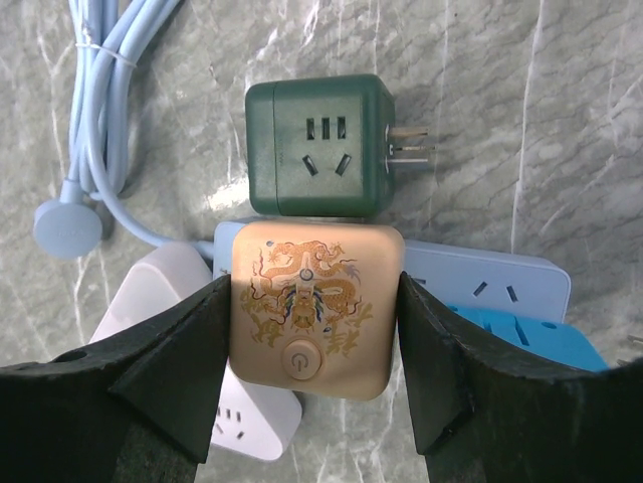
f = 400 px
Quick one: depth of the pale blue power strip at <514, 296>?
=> 7.0 inches
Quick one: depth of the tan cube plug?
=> 5.0 inches
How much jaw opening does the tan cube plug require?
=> 2.1 inches
